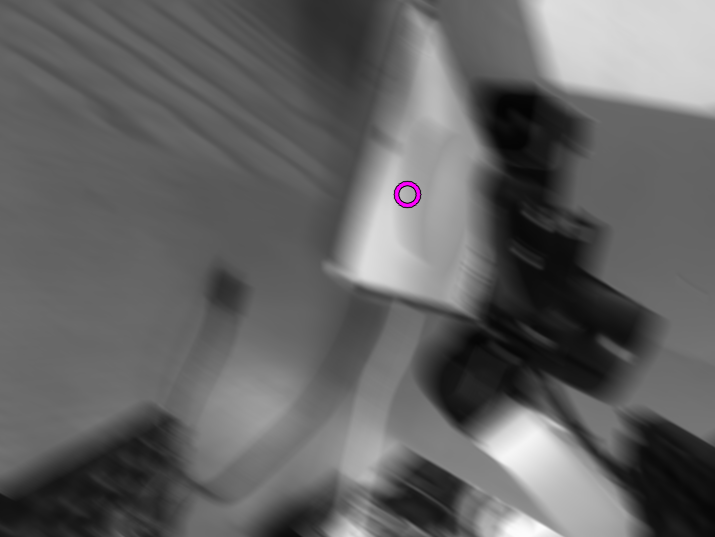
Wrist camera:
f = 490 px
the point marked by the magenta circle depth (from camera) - 5.1 inches
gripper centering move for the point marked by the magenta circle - 0.1 inches right; 1.3 inches up
